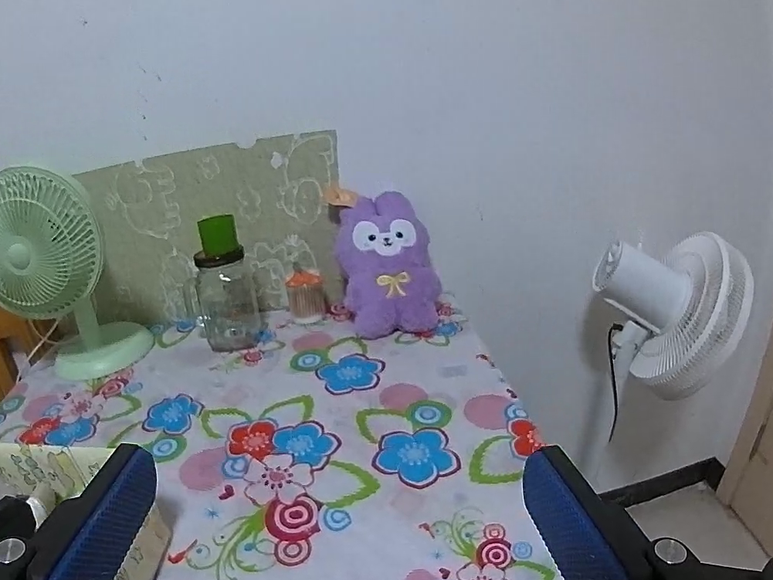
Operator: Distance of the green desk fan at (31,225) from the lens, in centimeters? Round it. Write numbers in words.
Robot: Fifty centimetres.
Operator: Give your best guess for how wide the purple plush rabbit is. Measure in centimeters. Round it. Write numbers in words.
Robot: Twelve centimetres.
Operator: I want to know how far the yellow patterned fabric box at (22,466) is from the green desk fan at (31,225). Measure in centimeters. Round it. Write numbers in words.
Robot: Thirty-two centimetres.
